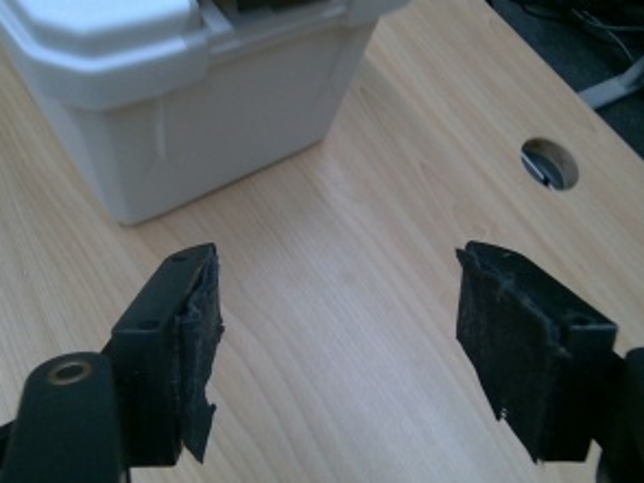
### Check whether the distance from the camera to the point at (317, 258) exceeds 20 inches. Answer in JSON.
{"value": false}

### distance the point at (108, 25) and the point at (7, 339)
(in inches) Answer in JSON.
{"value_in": 6.7}

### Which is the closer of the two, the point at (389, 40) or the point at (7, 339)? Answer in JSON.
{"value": "point at (7, 339)"}

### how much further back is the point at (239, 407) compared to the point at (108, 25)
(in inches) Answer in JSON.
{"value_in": 3.9}

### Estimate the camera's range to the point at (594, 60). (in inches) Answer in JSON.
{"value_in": 60.0}

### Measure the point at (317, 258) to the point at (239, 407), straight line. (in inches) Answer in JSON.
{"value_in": 3.9}

